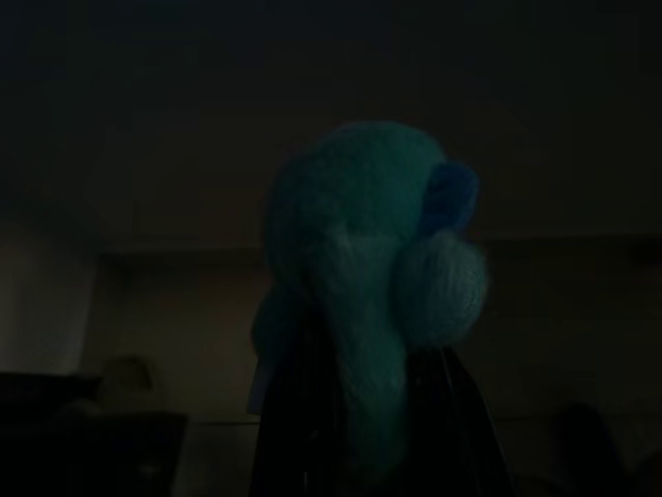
Operator: In this picture, how far from the camera is the surface at column 450, row 292? In cm, please. Digits only.
Robot: 7.1
Operator: Estimate the camera's range to the surface at column 437, row 301. In cm, please. Digits only.
Robot: 7.1
Operator: The surface at column 434, row 262: more than 12 centimetres from the lens or not? Reply YES or NO.
Robot: NO
Operator: What distance is the surface at column 400, row 212 from the camera at? In cm, please. Digits only.
Robot: 8.3
Operator: Which is further into the scene, the surface at column 374, row 311 or the surface at column 384, row 128?
Robot: surface at column 384, row 128
Operator: How far does the surface at column 130, row 270 lie from the point of view of this shot? In cm, please. Digits only.
Robot: 81.8
Operator: I want to know how far the surface at column 384, row 128 is from the surface at column 400, row 212. In cm, please. Digits only.
Robot: 2.6
